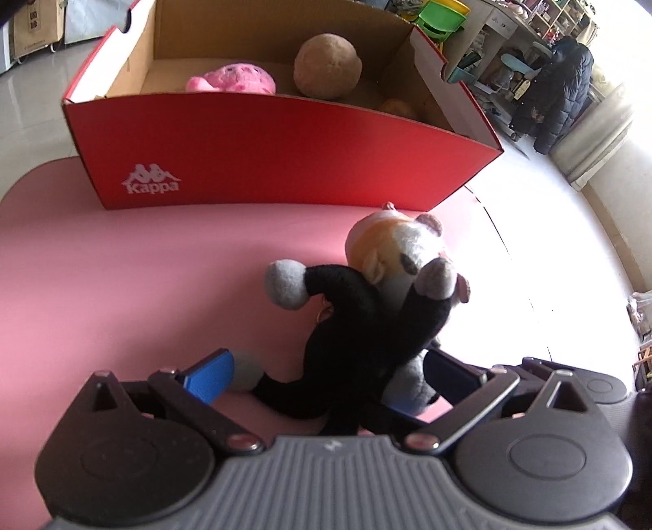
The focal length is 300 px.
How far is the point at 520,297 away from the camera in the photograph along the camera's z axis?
0.313 meters

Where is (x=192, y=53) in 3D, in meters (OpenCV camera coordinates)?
(-0.172, -0.278, 0.264)

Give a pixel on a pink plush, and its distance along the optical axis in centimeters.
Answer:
[232, 80], 22.6 centimeters

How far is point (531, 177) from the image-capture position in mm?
1329

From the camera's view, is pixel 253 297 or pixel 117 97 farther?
pixel 253 297

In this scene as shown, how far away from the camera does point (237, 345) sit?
185 mm

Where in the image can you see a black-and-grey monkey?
[359,338]

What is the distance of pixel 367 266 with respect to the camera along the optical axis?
16.0 centimetres

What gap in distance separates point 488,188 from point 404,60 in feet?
2.828

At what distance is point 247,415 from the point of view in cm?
16.5

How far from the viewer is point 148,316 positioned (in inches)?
6.75

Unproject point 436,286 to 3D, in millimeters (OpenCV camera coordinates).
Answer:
(44, 3, 125)

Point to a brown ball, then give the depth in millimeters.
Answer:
[328, 65], 264 millimeters

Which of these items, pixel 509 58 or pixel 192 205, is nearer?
pixel 192 205

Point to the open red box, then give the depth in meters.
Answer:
(265, 162), 0.195 meters

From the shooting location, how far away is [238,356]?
0.165m

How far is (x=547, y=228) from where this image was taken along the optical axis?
1.102 meters

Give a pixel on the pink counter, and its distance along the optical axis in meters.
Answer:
(122, 294), 0.170 meters

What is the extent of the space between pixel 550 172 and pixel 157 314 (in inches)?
88.74

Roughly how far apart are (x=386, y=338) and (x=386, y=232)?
0.056 metres

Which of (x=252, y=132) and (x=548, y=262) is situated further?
(x=548, y=262)

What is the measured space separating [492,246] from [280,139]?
11.22 inches
